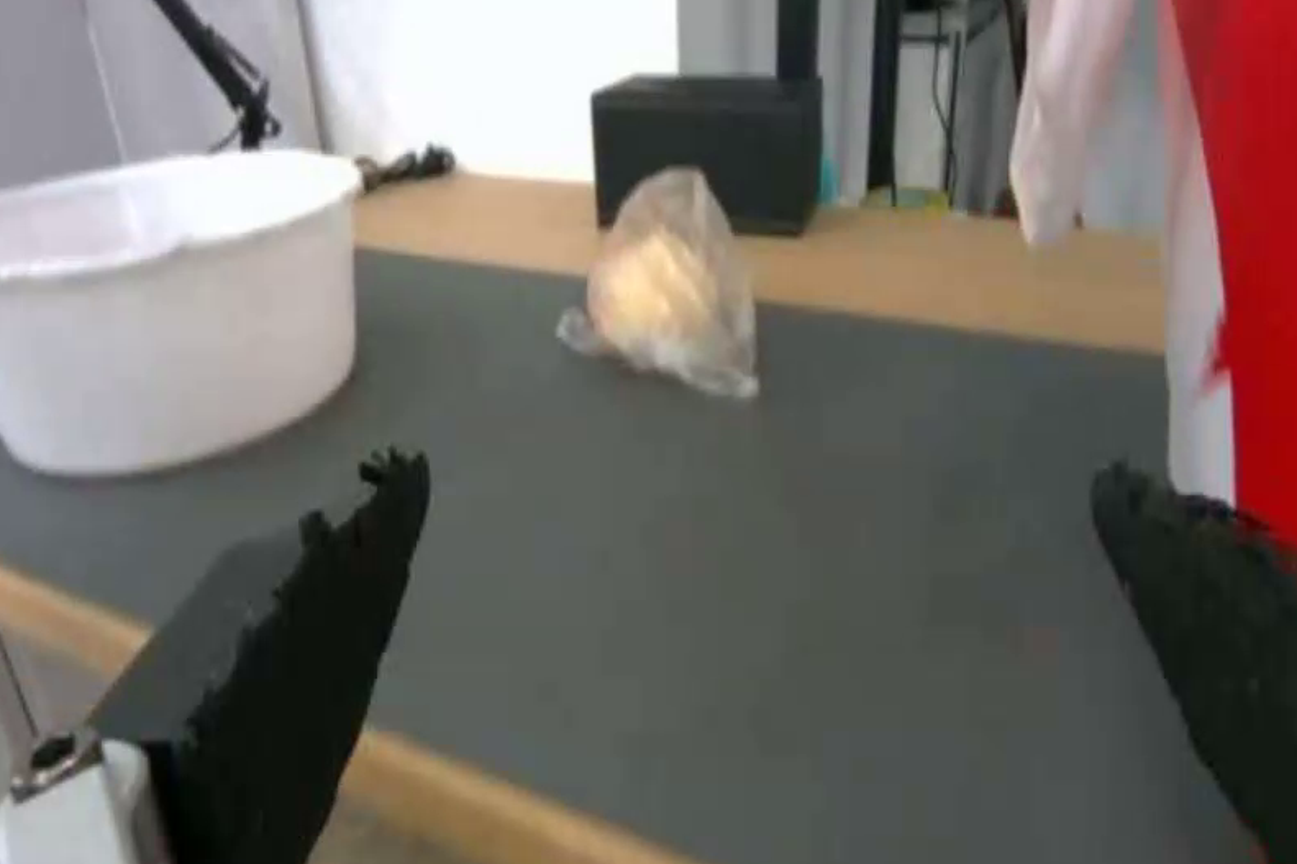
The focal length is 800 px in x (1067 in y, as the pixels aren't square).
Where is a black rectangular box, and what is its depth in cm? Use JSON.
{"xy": [750, 131], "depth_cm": 71.7}
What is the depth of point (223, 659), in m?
0.078
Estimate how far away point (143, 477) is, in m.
0.439
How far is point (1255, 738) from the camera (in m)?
0.091
